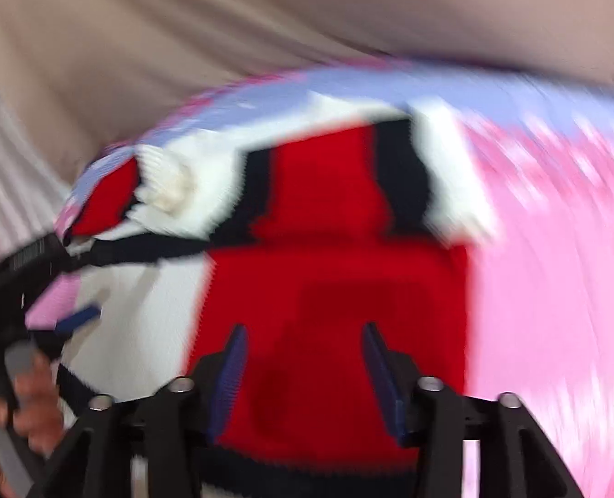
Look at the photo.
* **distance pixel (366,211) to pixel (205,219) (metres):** 0.164
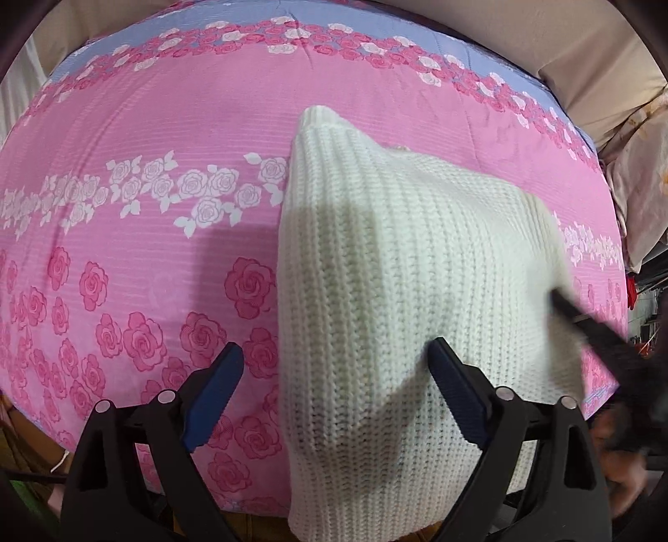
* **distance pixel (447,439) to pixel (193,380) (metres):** 0.116
